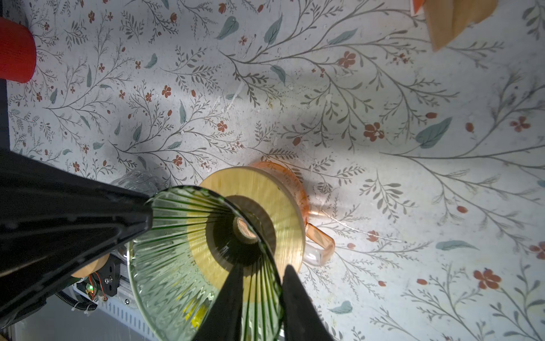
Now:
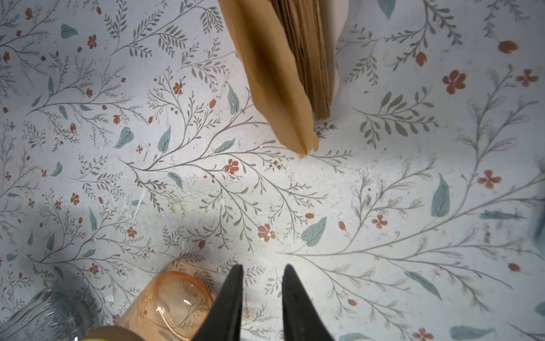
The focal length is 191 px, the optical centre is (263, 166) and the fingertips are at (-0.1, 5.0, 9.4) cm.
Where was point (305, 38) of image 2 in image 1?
out of view
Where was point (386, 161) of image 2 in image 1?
out of view
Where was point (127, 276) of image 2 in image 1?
[211, 169]
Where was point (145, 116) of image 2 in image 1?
[255, 4]
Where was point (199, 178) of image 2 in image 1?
[306, 72]
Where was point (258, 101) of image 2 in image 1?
out of view
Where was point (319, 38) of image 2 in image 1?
out of view
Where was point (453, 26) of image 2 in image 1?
out of view
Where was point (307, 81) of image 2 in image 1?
out of view
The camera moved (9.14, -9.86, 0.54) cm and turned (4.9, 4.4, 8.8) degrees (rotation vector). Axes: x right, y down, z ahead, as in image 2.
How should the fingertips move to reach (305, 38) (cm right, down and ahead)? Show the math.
Same point in image 1: out of view, so can't triangulate
Depth by eye: about 11.7 cm
Right of the camera: about 2.6 cm
Down from the camera: about -7.3 cm
From the fingertips = (right, down, depth) - fingertips = (2.6, -7.3, 11.7) - (-0.1, 5.0, 9.4) = (2.7, -12.3, 2.3) cm
Between the fingers? no
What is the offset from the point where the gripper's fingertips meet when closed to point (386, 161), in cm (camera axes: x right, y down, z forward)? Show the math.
Same point in image 1: out of view, so can't triangulate
Depth by eye: about 17.3 cm
Right of the camera = (x - centre x) * depth / focal length = (386 - 263) * 17.3 / 191 = 11.1 cm
Down from the camera = (y - centre y) * depth / focal length = (161 - 166) * 17.3 / 191 = -0.5 cm
From the fingertips = (right, down, depth) - fingertips = (11.1, -0.5, 17.3) - (-0.1, 5.0, 9.4) = (11.2, -5.5, 7.9) cm
Between the fingers? no
